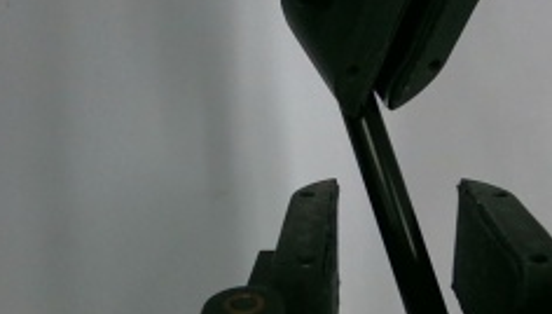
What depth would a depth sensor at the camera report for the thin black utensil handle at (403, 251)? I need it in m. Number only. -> 0.092
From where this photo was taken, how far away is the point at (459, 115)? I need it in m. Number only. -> 0.192
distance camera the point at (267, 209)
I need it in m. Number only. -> 0.166
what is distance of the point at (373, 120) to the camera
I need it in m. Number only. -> 0.098
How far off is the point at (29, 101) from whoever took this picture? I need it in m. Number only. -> 0.156
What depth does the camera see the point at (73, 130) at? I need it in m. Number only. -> 0.158
